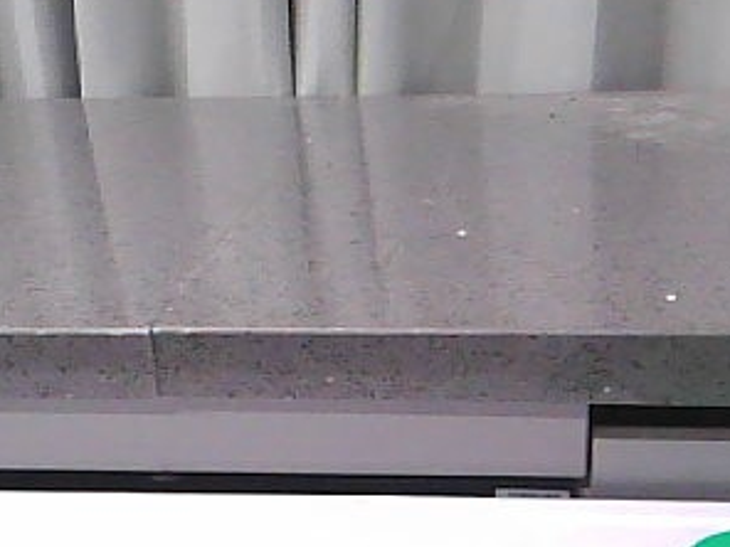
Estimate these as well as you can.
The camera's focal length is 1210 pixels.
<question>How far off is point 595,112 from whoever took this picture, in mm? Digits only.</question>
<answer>1075</answer>
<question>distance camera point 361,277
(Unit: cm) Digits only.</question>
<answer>68.0</answer>
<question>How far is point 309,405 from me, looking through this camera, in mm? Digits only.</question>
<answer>624</answer>
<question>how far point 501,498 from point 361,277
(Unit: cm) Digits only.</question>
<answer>14.8</answer>
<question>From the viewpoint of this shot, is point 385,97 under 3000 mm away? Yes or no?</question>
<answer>Yes</answer>
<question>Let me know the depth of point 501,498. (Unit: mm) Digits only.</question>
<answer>623</answer>
